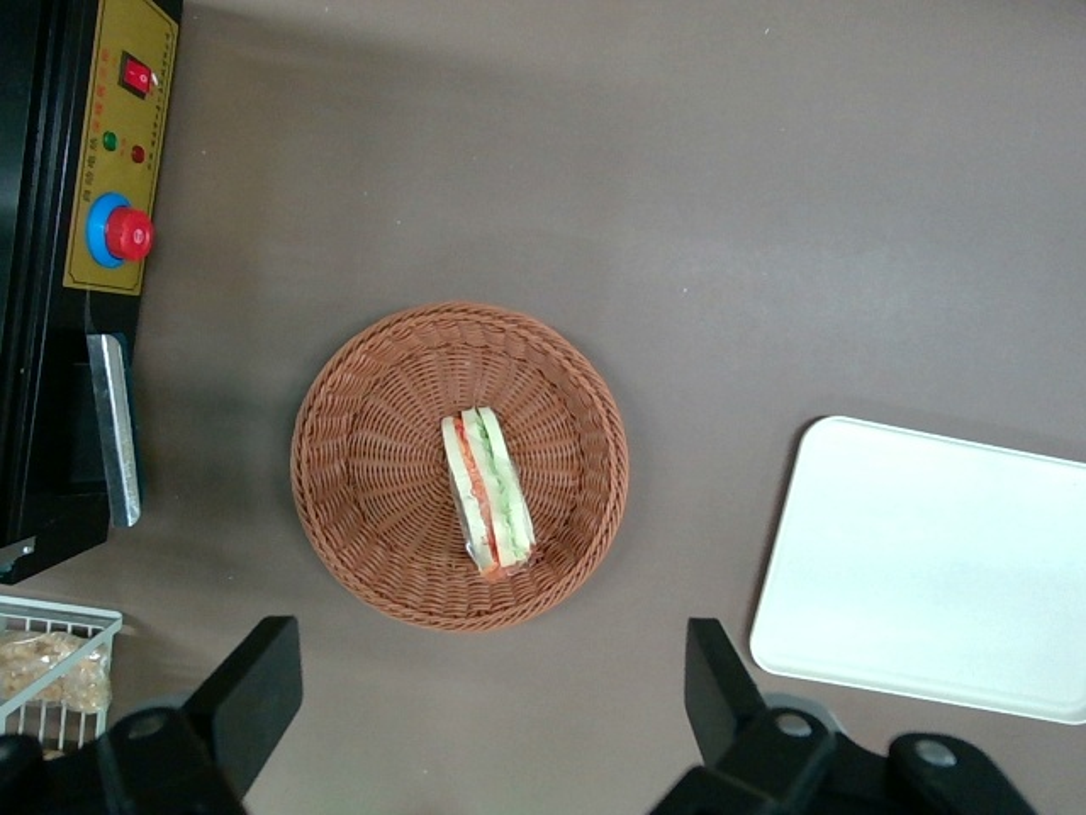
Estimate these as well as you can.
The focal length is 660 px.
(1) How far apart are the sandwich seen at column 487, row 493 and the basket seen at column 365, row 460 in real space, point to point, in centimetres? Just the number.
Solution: 14.4
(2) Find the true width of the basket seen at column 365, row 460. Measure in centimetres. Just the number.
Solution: 29.1
